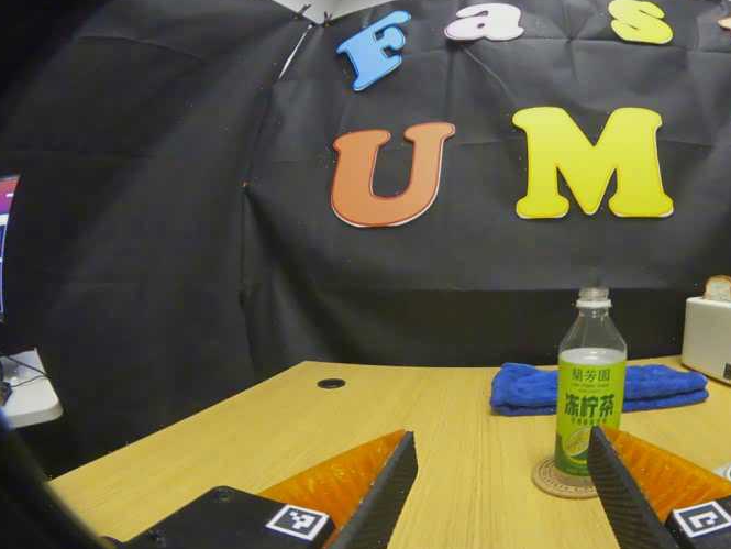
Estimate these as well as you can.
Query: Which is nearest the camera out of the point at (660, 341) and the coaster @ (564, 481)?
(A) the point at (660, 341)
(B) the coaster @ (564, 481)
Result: (B)
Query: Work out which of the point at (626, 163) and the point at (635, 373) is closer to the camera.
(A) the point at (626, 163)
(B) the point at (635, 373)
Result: (B)
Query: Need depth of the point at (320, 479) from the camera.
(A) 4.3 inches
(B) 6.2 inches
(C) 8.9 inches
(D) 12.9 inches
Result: (A)
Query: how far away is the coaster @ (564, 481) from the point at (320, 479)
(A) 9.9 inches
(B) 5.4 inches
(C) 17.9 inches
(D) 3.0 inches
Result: (A)
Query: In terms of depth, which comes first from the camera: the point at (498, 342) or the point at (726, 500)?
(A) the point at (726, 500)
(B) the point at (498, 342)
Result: (A)
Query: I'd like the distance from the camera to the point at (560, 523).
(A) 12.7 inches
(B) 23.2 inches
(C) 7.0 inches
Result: (C)
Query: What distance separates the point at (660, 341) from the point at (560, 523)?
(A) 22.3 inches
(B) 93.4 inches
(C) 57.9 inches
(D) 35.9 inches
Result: (A)
